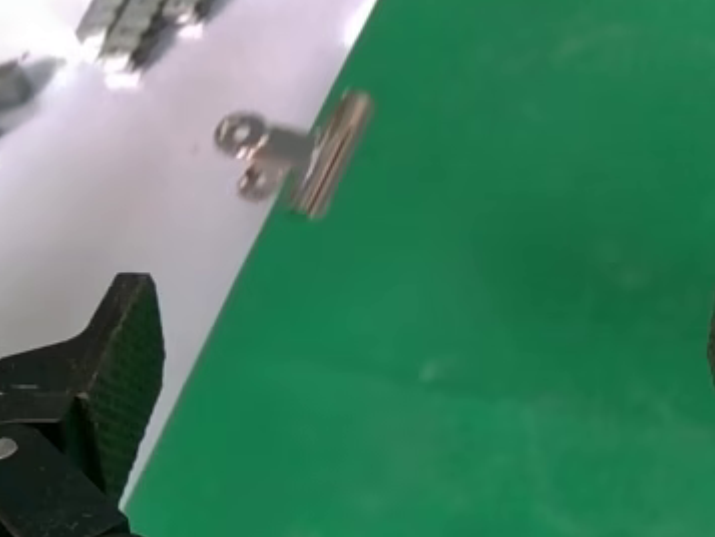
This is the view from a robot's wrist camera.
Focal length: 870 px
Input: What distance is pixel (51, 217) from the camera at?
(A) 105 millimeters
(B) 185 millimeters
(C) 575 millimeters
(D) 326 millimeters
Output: C
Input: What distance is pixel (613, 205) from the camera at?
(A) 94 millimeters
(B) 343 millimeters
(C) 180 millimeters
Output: B
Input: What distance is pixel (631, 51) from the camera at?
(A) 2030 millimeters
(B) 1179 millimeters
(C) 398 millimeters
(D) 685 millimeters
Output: C
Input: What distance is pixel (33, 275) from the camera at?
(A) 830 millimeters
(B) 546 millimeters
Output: B
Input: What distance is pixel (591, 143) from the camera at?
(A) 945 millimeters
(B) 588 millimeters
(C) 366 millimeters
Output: C
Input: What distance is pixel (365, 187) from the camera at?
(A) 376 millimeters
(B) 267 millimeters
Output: A
